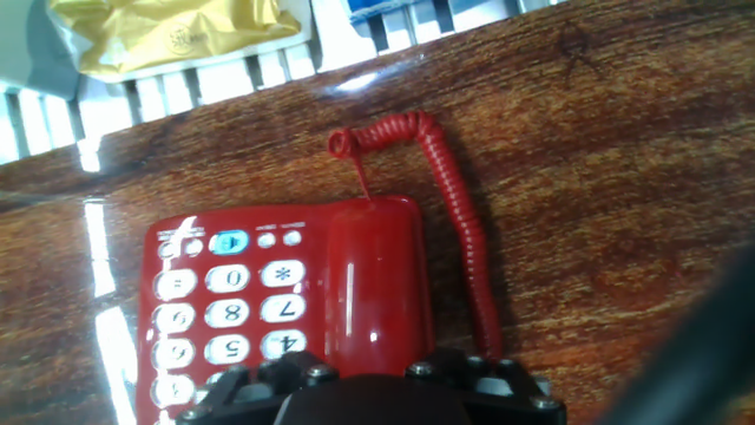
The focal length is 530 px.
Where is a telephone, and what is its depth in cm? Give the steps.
Location: (276, 279)
Opposite edges: (141, 295), (479, 229)
Span in pixels = √((479 − 141)² + (295 − 229)²) = 344 px
Physical span ≈ 19.2 cm
Distance from the camera = focal length × physical span ÷ span in pixels = 530 × 19.2 ÷ 344 = 29.6 cm
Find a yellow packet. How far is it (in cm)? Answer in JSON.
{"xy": [143, 34], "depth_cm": 30.4}
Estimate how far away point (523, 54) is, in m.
0.308
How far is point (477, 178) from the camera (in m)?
0.310
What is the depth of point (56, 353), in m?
0.336
